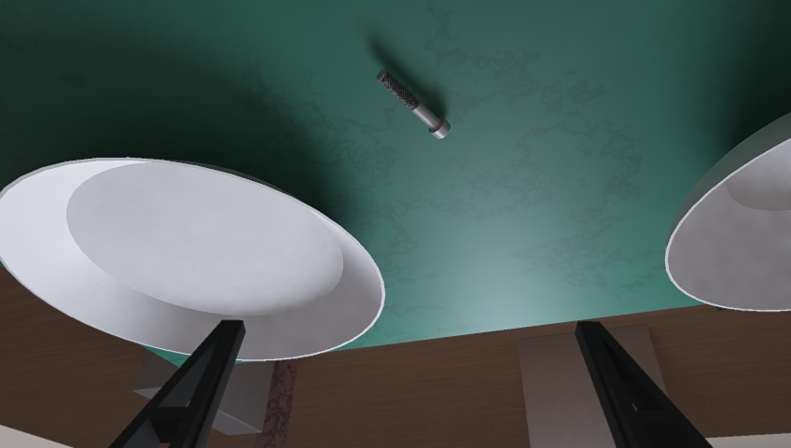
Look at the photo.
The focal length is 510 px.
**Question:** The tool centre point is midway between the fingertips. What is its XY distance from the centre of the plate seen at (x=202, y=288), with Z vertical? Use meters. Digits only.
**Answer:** 0.208

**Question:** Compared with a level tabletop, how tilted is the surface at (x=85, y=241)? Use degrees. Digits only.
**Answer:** 0

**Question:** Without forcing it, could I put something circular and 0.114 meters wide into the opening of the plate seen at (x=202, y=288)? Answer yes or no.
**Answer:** yes

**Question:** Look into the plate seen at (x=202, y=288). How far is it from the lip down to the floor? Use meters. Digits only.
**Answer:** 0.025

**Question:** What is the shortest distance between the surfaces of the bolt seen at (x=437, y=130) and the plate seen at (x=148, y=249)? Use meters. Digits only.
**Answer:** 0.067

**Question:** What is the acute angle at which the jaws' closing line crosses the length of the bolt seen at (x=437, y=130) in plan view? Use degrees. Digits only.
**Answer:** 49

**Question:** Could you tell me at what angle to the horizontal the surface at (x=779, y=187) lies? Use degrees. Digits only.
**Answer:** 0

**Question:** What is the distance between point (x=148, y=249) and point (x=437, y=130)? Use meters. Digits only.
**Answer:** 0.215

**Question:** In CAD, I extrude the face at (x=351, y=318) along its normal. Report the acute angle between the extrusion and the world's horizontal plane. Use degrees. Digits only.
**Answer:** 47

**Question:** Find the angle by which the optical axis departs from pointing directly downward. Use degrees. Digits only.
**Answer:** 52

